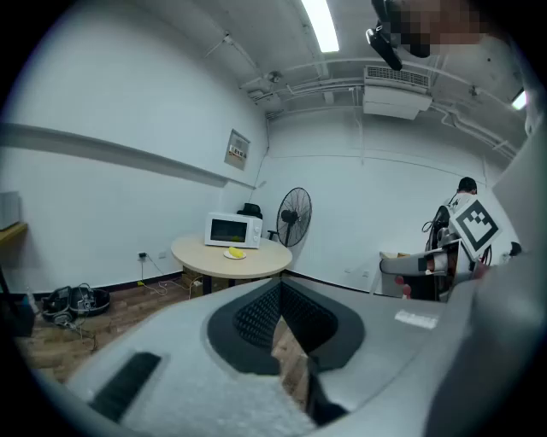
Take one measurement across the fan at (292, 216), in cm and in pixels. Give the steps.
True size ~ 43.4 cm
Endpoints: (278, 210), (308, 223)
Apparent size = sqrt((308 - 278)**2 + (223 - 210)**2) = 33 px
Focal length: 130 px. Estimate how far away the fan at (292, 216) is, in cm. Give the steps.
Depth = focal length * true size / apparent size = 130 * 43.4 / 33 = 171.0 cm
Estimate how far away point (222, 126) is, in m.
1.526
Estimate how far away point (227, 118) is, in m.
1.553
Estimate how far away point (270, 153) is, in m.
2.408
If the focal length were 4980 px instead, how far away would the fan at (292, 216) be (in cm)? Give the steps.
Depth = focal length * true size / apparent size = 4980 * 43.4 / 33 = 6549.5 cm
